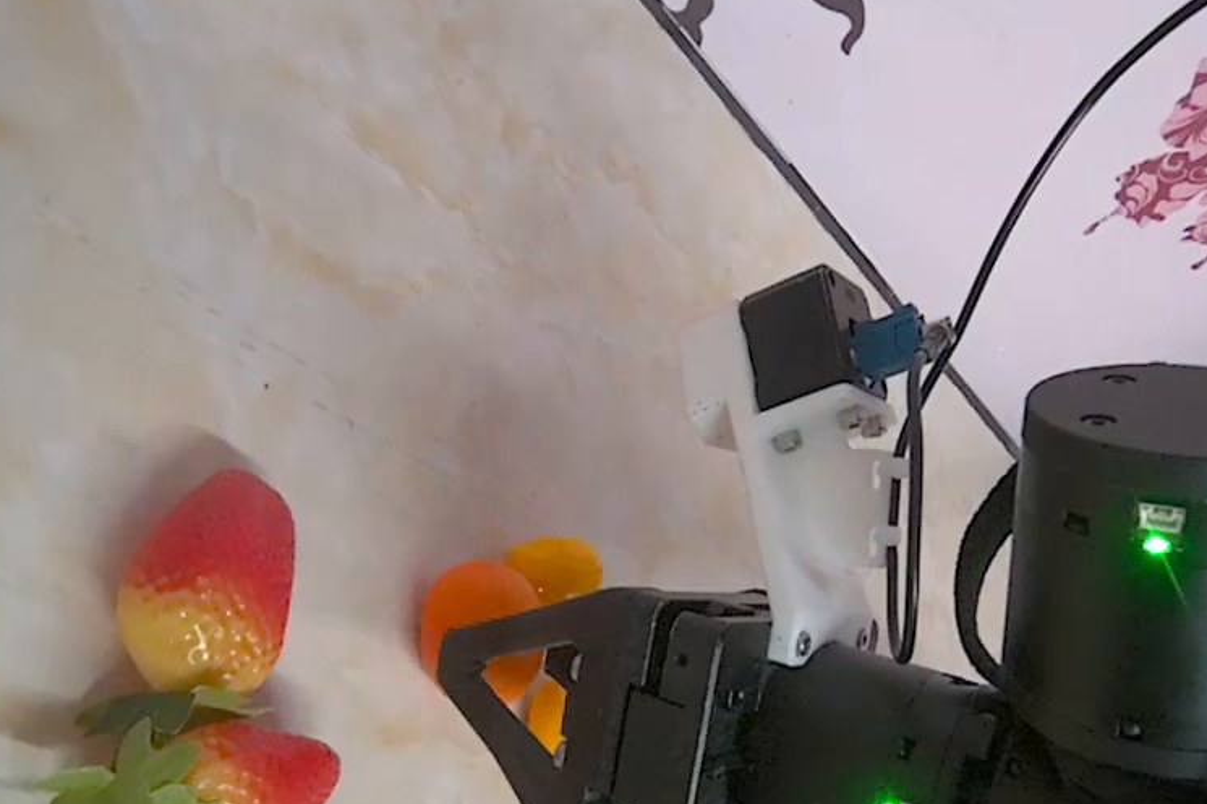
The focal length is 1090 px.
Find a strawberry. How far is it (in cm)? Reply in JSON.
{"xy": [208, 574], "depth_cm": 24.9}
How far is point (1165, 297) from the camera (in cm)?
77.3
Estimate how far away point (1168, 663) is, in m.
0.190
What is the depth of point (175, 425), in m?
0.280
